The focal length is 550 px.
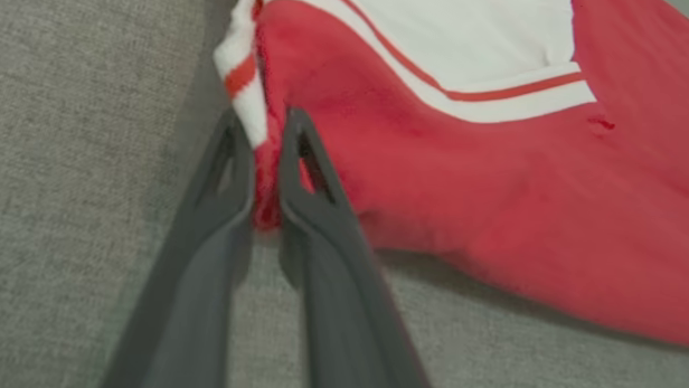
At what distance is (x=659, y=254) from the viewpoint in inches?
8.76

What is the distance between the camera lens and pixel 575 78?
23.3 centimetres

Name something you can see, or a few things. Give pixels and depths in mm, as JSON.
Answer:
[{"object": "garment", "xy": [539, 179], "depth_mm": 195}]

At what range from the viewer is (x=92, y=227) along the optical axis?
11.8 centimetres

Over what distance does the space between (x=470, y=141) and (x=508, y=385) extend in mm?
71

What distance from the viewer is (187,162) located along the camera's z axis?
136 millimetres

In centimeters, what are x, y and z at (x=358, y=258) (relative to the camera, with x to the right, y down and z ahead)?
(0.2, 0.8, 7.5)

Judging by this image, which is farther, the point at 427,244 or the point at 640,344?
the point at 640,344

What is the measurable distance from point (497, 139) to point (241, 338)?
0.104 metres

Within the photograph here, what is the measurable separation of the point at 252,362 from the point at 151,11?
0.316 ft

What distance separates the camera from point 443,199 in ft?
0.505

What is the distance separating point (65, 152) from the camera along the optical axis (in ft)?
0.389

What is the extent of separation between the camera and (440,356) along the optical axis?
6.47 inches

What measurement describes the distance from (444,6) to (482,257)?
98 millimetres

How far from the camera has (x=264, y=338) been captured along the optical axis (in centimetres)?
13.6

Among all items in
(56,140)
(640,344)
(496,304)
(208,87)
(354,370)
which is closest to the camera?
(354,370)

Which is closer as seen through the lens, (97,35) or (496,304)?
(97,35)

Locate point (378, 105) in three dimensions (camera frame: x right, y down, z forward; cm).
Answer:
(0.9, -2.3, 14.3)
